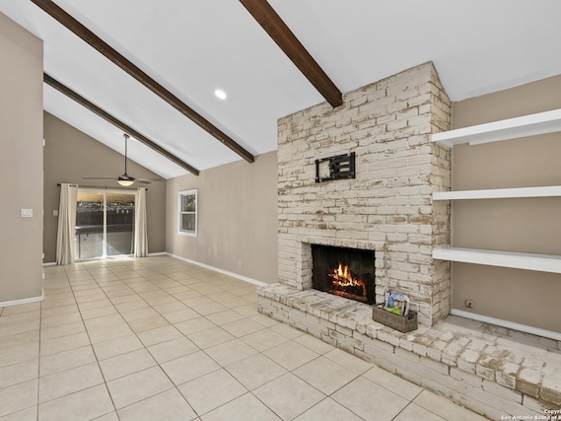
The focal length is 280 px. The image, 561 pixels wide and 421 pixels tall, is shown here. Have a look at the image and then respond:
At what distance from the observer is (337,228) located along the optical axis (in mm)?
3496

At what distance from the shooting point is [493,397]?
1.97 metres

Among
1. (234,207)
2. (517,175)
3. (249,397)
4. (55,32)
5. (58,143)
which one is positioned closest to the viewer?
(249,397)

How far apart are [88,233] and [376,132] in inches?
336

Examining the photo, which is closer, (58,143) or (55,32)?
(55,32)

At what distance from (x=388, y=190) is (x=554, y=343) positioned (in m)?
1.80

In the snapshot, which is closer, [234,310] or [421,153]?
[421,153]

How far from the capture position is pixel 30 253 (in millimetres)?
4226

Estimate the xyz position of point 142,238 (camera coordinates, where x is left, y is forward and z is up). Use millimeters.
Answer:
(4268, 8600, -848)

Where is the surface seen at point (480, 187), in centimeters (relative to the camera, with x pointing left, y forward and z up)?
(-193, 283, 22)

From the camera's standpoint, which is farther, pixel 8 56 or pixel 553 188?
pixel 8 56

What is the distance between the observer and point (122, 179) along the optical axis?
627 centimetres

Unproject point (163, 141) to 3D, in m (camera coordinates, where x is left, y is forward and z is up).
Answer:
(2.69, 6.39, 1.58)

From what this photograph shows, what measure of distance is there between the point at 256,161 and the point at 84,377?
409 cm

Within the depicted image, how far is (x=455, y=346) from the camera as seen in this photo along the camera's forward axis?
2287 millimetres

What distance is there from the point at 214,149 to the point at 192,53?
98.2 inches

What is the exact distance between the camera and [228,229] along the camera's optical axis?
6.28m

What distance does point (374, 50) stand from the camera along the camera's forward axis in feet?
9.21

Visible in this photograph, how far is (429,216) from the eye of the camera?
107 inches

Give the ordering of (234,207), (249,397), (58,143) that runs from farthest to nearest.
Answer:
(58,143) > (234,207) > (249,397)

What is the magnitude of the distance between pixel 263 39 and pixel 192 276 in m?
4.82

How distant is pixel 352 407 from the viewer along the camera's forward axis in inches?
80.9

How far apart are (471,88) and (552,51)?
23.0 inches
